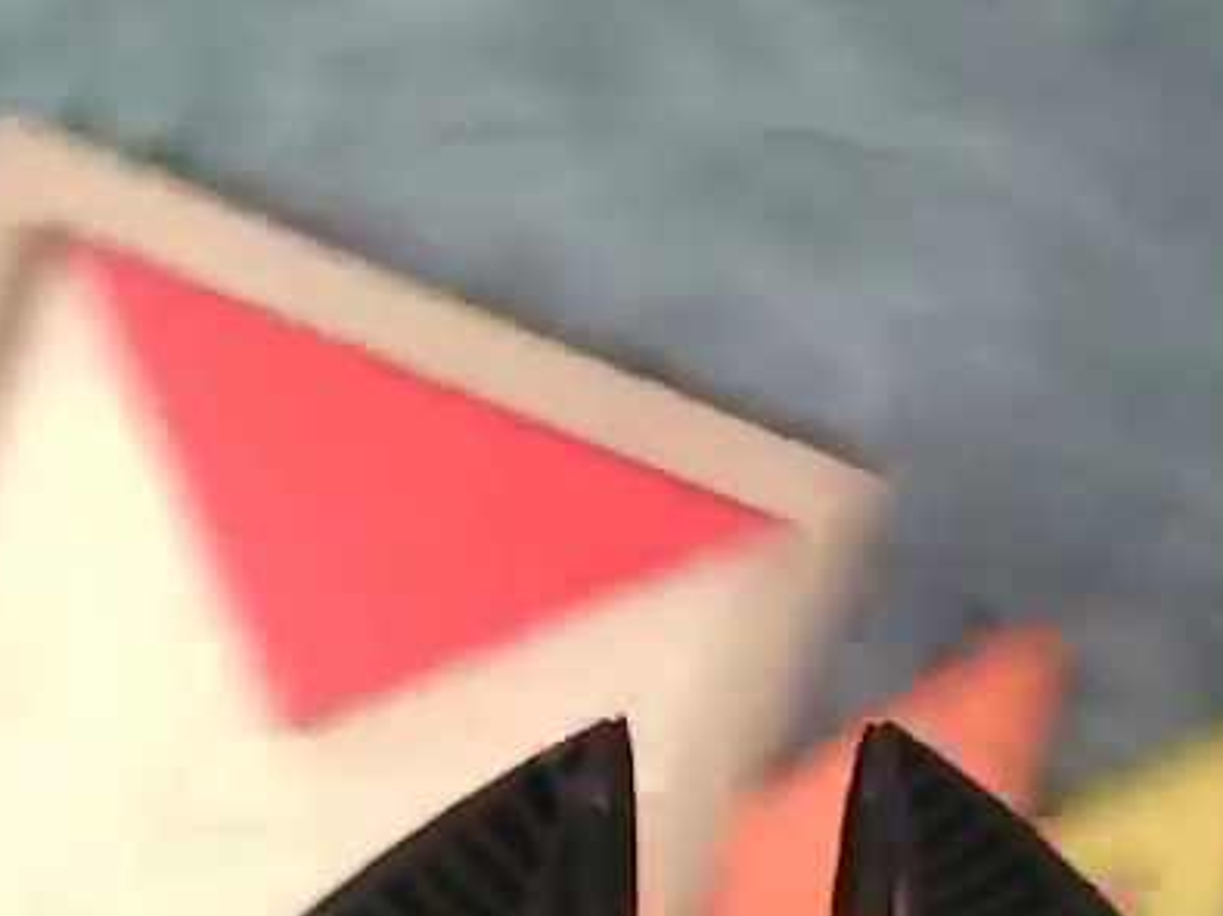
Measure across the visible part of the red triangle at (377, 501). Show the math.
Actual size ≈ 4.6 cm
Endpoints: (289, 718), (427, 379)
Size in the image = √((427 − 289)² + (718 − 379)²) = 366 px
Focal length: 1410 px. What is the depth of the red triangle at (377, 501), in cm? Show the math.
Depth = focal length × actual size / size in the image = 1410 × 4.6 / 366 = 17.7 cm
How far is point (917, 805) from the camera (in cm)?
11.4
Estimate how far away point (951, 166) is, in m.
0.189
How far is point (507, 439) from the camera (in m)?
0.179
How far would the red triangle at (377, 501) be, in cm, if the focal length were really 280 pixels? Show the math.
Depth = focal length × actual size / size in the image = 280 × 4.6 / 366 = 3.5 cm
